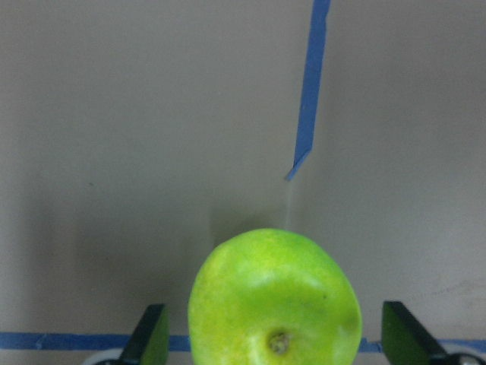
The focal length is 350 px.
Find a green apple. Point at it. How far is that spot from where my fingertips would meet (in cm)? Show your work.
Where the fingertips would meet: at (272, 310), depth ≈ 16.0 cm
Green apple: at (272, 302), depth ≈ 15.0 cm
Ahead = object depth − fingertip depth = 15.0 − 16.0 = -1.0 cm
Right of the fingertips ≈ -0.1 cm
Down from the fingertips ≈ -0.7 cm
Total distance = √(ahead² + right² + down²) = √((-1.0)² + (-0.1)² + (-0.7)²) = 1.2 cm
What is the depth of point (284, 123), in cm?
19.8
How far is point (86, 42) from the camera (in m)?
0.179
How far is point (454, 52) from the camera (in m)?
0.206
